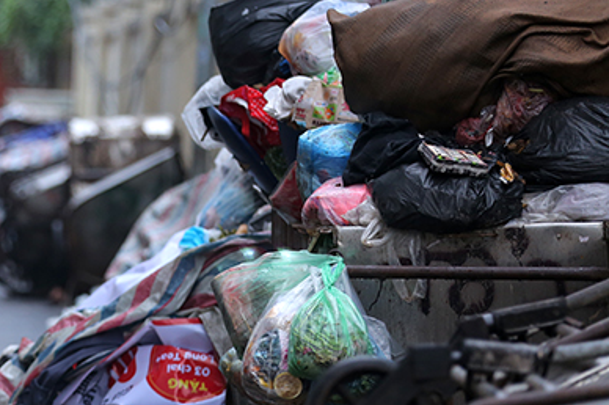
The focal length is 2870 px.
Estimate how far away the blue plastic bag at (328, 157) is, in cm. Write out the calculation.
Endpoints: (307, 129), (307, 197)
Actual size ≈ 24.4 cm
Apparent size = 197 - 129 = 68 px
Depth = focal length · actual size / apparent size = 2870 · 24.4 / 68 = 1029.8 cm
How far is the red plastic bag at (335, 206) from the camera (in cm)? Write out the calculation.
Endpoints: (303, 222), (366, 186)
Actual size ≈ 24.9 cm
Apparent size = √((366 - 303)² + (222 - 186)²) = 73 px
Depth = focal length · actual size / apparent size = 2870 · 24.9 / 73 = 978.9 cm
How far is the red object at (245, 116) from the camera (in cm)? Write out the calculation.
Endpoints: (231, 90), (280, 144)
Actual size ≈ 30.3 cm
Apparent size = √((280 - 231)² + (144 - 90)²) = 73 px
Depth = focal length · actual size / apparent size = 2870 · 30.3 / 73 = 1191.2 cm
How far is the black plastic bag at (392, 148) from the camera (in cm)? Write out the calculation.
Endpoints: (343, 180), (451, 136)
Actual size ≈ 39.5 cm
Apparent size = √((451 - 343)² + (180 - 136)²) = 117 px
Depth = focal length · actual size / apparent size = 2870 · 39.5 / 117 = 968.9 cm
